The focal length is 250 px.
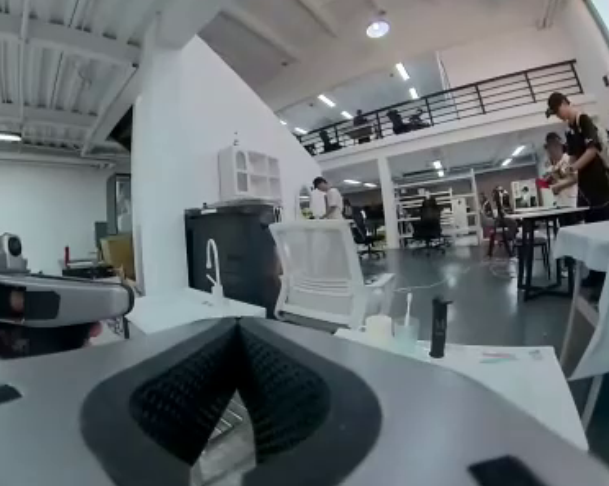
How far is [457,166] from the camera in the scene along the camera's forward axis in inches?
230.93

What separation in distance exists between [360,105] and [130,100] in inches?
235.91

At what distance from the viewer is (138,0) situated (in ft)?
3.24

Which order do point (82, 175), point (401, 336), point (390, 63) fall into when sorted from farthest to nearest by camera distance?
point (390, 63), point (82, 175), point (401, 336)

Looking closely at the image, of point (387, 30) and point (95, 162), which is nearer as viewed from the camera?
point (95, 162)

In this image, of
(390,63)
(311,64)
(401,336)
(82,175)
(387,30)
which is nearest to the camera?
(401,336)

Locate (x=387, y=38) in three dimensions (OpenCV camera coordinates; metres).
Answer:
(2.245, -4.674, 4.712)

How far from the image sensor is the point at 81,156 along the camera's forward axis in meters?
2.97

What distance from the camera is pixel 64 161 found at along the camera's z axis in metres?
2.81

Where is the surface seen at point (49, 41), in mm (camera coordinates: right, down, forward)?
(-1824, -1458, 809)

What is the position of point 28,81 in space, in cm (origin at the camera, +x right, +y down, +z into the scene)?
(-282.9, -162.6, 119.0)

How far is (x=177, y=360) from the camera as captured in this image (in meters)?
0.07

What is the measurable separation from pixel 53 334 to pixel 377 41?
7.05 metres

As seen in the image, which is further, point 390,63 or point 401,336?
point 390,63

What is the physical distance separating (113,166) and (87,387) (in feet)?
16.48

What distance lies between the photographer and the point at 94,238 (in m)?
3.40

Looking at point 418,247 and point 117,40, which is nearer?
point 117,40

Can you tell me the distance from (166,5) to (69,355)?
2247mm

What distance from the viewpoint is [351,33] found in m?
4.95

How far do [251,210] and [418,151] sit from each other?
5.35m

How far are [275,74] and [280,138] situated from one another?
357.7 centimetres

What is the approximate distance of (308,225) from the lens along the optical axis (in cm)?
114.0

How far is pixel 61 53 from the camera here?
1098 mm
